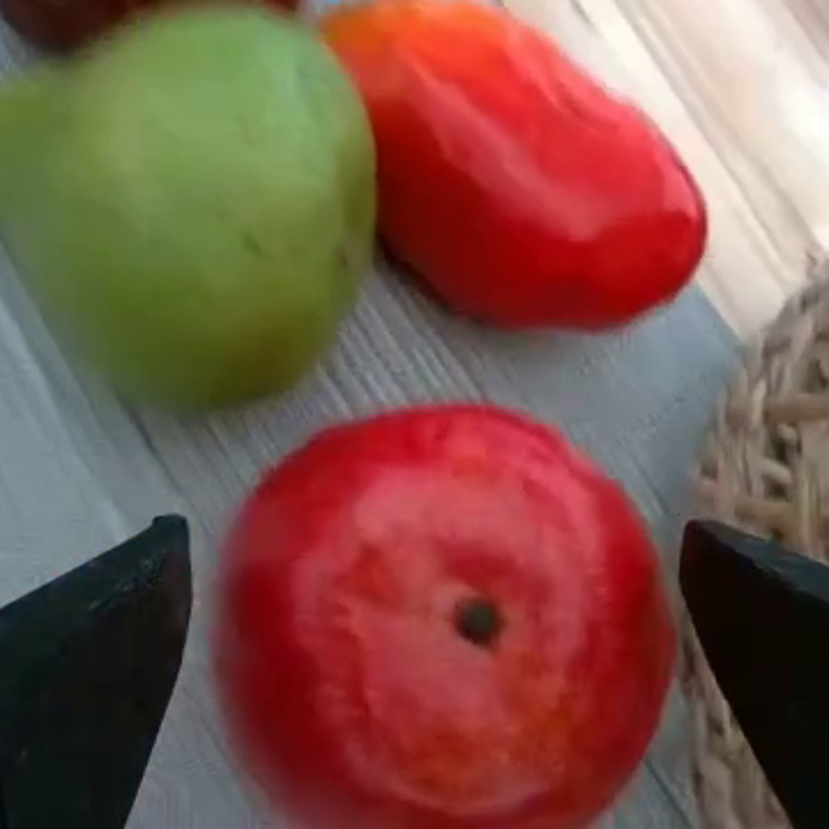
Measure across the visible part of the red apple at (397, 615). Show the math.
Physical span ≈ 6.6 cm
Edge pixels: (217, 615), (668, 615)
Apparent span = 668 − 217 = 451 px
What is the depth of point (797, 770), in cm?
8.4
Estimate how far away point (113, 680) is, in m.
0.078
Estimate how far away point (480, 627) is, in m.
0.099
